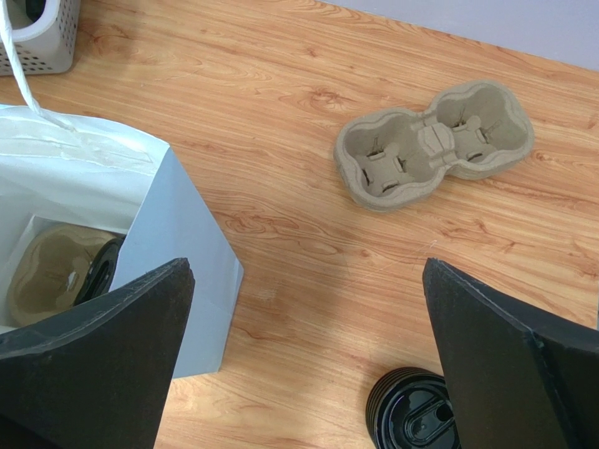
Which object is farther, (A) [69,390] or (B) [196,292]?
(B) [196,292]

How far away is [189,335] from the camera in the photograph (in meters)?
0.281

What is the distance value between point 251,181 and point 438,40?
12.68 inches

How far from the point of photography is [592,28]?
472 mm

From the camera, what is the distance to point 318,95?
1.684 ft

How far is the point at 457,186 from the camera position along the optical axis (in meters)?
0.474

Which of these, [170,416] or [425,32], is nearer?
[170,416]

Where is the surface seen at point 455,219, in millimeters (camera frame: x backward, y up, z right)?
(-462, 5, 182)

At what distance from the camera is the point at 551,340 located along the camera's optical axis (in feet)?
0.237

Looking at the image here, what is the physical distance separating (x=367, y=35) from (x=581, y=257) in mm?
385

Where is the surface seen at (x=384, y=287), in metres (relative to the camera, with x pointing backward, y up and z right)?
(-0.439, -0.069, 0.094)

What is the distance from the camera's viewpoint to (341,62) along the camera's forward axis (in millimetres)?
529

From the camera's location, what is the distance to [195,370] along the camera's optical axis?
12.71 inches

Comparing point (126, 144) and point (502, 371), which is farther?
point (126, 144)

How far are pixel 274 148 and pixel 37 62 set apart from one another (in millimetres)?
300

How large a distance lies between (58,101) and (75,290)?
0.247 meters

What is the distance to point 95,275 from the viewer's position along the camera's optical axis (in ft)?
1.133

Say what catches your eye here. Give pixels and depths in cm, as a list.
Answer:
- brown cup carrier (430, 144): 42.0 cm
